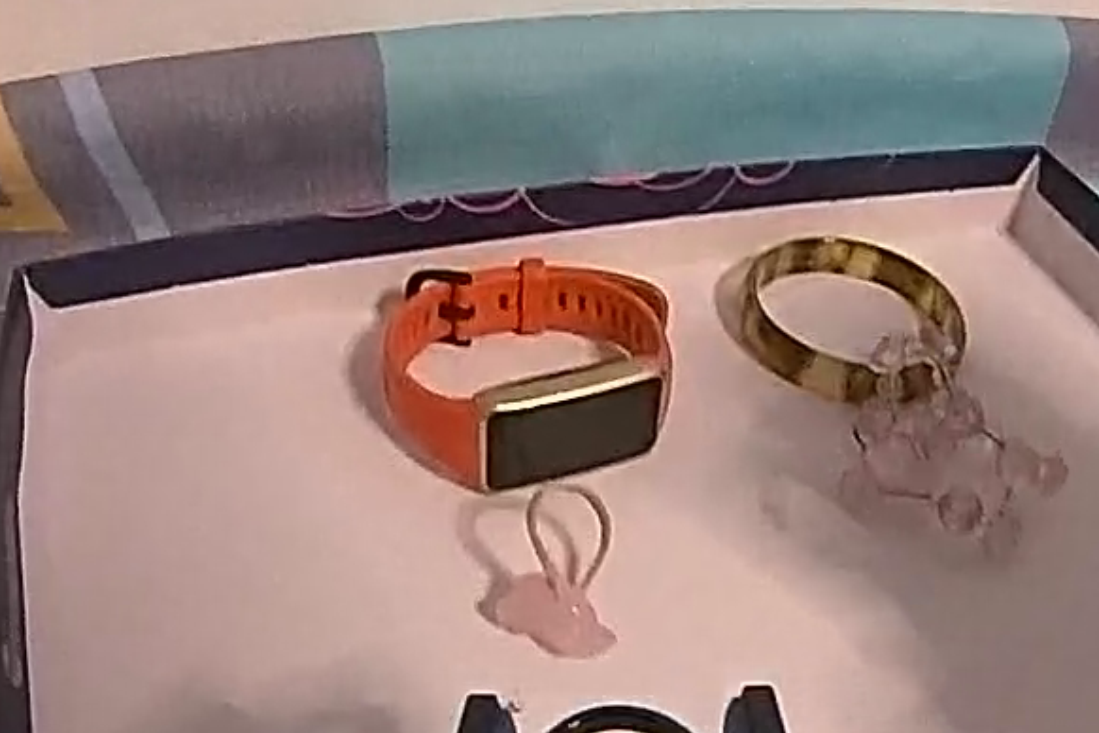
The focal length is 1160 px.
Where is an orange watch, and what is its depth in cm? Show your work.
Position in the image: (533, 429)
Opposite edges: (384, 389), (670, 358)
Span in the image = √((670 − 384)² + (389 − 358)²) = 288 px
Real span ≈ 6.2 cm
Distance from the camera = focal length × real span ÷ span in the image = 1160 × 6.2 ÷ 288 = 25.0 cm
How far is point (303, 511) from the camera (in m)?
0.241
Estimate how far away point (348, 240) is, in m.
0.280
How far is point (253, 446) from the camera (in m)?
0.254
